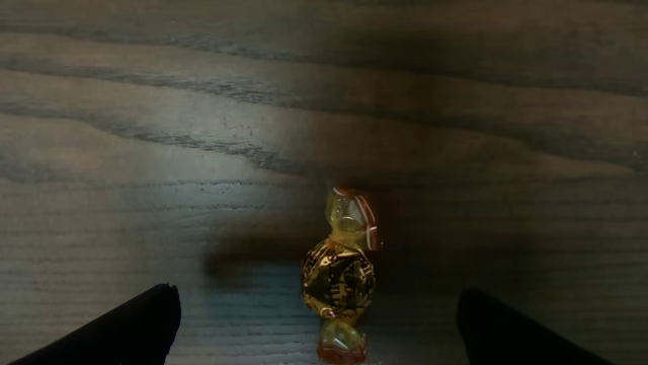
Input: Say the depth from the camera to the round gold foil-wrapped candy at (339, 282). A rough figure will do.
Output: Roughly 10 centimeters
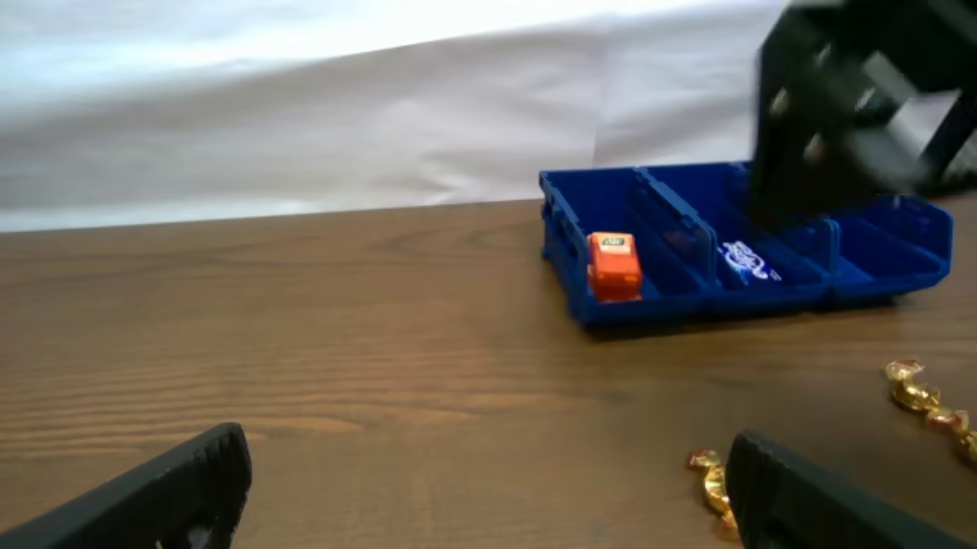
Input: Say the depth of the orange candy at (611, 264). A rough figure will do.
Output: Roughly 41 centimeters
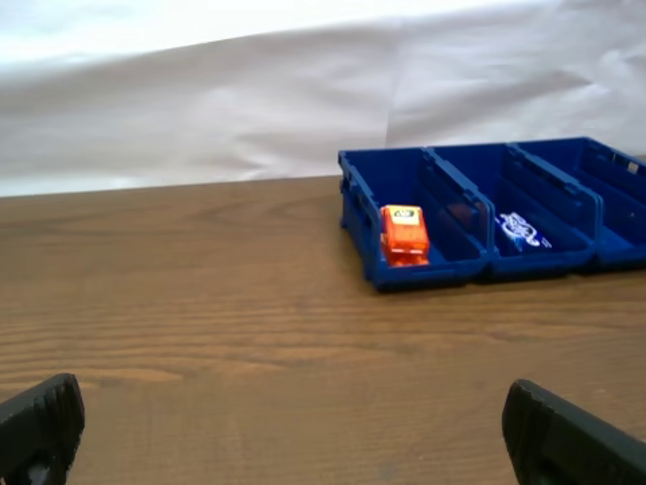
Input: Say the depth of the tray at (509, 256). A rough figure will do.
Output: Roughly 38 centimeters
